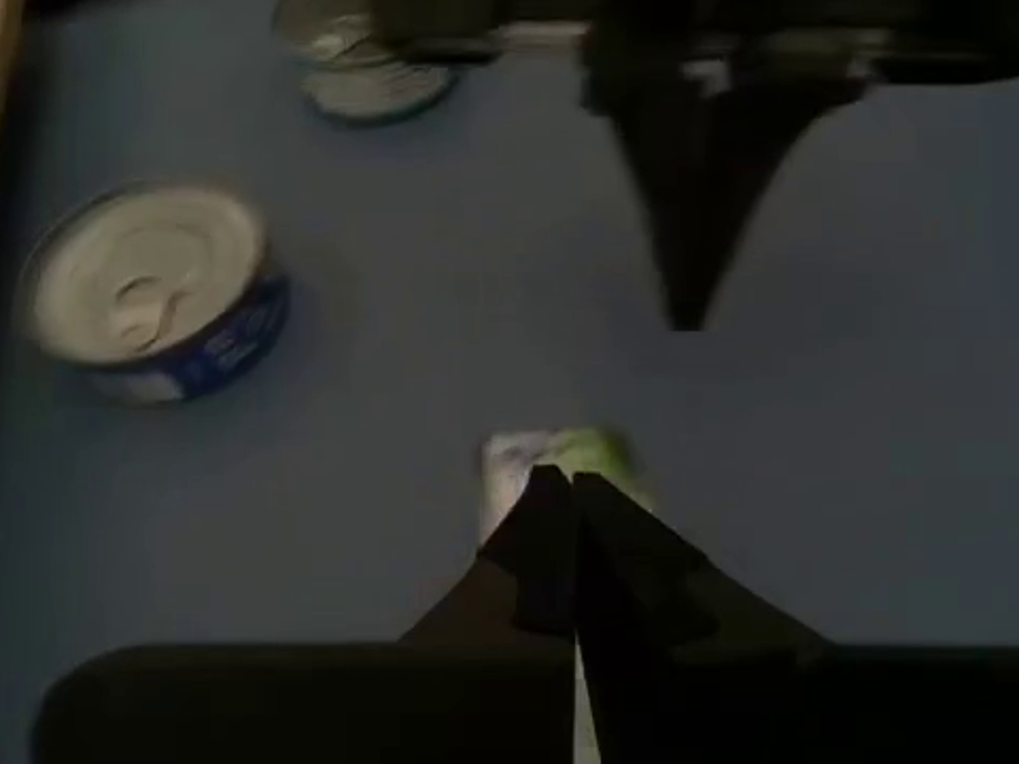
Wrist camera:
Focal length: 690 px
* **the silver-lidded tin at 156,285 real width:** 81 mm
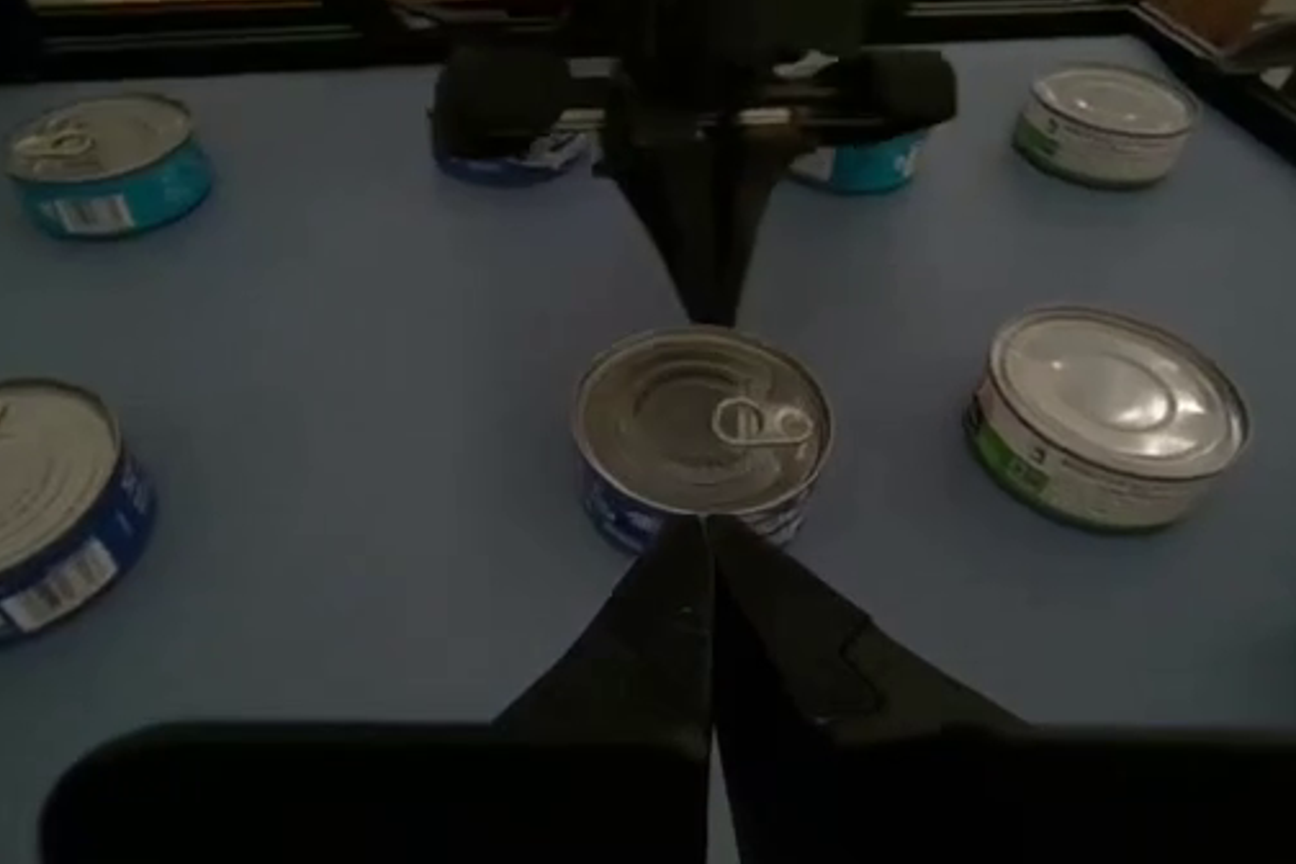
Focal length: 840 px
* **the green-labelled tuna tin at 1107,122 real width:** 80 mm
